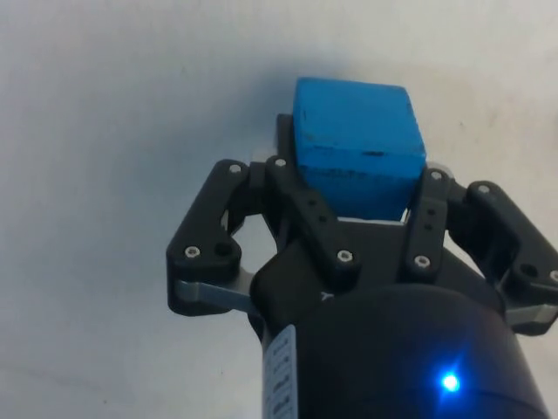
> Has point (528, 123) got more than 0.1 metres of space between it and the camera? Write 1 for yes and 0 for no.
1
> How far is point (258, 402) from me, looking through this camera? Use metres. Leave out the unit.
0.549
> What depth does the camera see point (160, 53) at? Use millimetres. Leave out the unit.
273
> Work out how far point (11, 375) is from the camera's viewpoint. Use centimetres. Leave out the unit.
49.9
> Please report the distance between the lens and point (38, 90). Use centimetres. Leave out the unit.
28.6
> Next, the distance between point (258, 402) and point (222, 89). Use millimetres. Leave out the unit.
368
